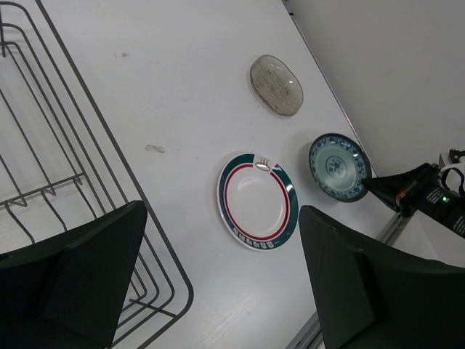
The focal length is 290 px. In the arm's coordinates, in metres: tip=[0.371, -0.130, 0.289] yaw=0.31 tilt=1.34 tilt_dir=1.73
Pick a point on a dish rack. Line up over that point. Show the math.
Dish rack: pixel (87, 145)
Spot straight below the gripper: (113, 261)
Gap right in the picture ~ -0.060 m
Gap up in the picture ~ 0.150 m
Picture right, in the arm's axes = (cos(yaw), sin(yaw)) = (cos(0.31), sin(0.31)) = (0.952, 0.305)
Picture up, in the arm's axes = (-sin(yaw), cos(yaw)) = (-0.305, 0.952)
Move = gap right * picture right + gap up * picture up = -0.060 * (0.952, 0.305) + 0.150 * (-0.305, 0.952) = (-0.103, 0.124) m
Target = tip + move = (0.371, -0.130) + (-0.103, 0.124) = (0.268, -0.006) m
Length of the move = sqrt((-0.103)**2 + 0.124**2) = 0.161 m
Already lined up (within 0.02 m)? 0.161 >= 0.02, so no
